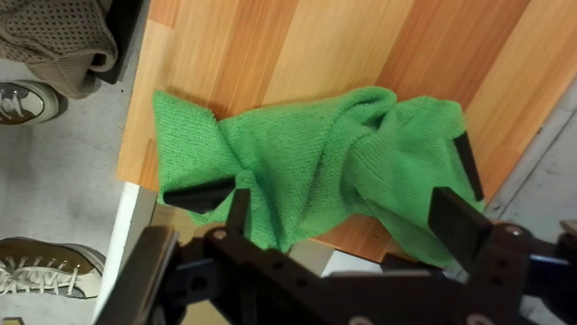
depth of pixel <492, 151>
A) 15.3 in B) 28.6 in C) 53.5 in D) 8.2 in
D

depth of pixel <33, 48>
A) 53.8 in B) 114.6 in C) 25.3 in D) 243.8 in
C

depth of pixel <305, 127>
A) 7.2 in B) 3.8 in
A

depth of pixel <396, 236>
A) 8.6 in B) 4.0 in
A

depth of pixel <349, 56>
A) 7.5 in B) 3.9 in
A

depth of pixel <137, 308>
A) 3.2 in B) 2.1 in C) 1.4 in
A

